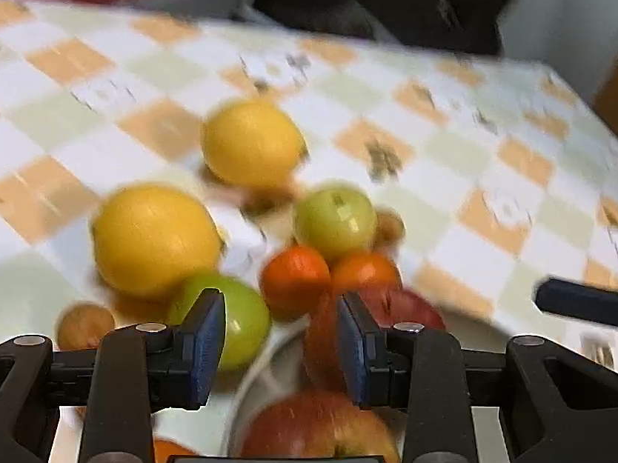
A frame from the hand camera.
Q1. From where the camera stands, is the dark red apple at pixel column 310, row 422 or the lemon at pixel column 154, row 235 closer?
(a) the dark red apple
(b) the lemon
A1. (a) the dark red apple

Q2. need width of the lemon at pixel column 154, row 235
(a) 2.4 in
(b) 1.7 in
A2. (a) 2.4 in

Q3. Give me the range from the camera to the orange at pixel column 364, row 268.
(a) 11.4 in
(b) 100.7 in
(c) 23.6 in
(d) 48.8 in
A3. (a) 11.4 in

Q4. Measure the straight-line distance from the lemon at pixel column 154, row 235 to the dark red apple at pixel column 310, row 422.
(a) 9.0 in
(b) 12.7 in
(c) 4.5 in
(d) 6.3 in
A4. (c) 4.5 in

